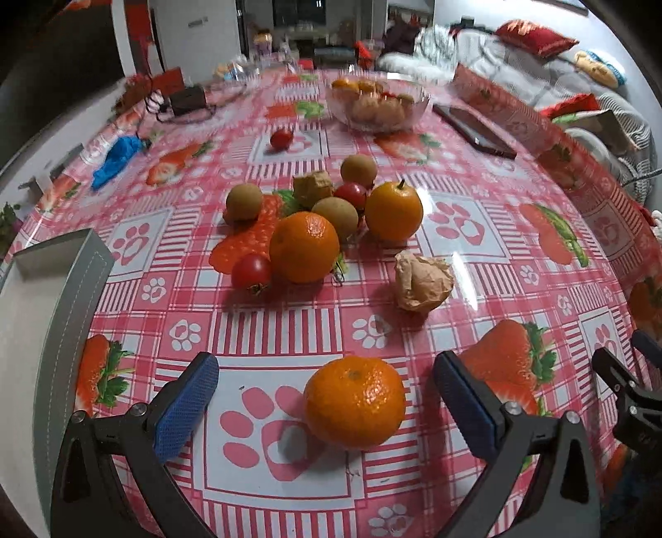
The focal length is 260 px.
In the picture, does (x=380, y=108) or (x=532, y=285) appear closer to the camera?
(x=532, y=285)

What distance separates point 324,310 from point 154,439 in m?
0.10

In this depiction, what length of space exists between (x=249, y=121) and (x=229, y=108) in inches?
4.11

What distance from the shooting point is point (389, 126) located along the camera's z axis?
0.760 ft

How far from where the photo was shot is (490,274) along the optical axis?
0.14m

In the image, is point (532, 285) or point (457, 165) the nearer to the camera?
point (532, 285)

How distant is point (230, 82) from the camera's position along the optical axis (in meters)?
0.44

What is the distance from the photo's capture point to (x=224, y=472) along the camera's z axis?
0.08m

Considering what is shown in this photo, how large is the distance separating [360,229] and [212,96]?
1.659 feet

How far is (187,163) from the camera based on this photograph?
217mm

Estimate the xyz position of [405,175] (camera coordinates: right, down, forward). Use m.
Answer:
(0.068, -0.090, 0.193)

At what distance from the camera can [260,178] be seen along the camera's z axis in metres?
0.19

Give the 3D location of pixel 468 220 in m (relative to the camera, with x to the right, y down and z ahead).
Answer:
(0.108, -0.047, 0.164)

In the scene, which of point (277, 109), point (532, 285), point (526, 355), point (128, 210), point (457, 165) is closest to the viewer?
point (526, 355)

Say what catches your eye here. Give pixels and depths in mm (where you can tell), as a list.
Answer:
- mandarin (355, 402): 75 mm
- papery husk fruit (422, 282): 112 mm
- grey tray (49, 315)
- blue cloth (117, 155)

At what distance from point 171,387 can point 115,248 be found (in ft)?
0.50

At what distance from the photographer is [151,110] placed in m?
0.38

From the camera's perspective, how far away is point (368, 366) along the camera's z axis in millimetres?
86
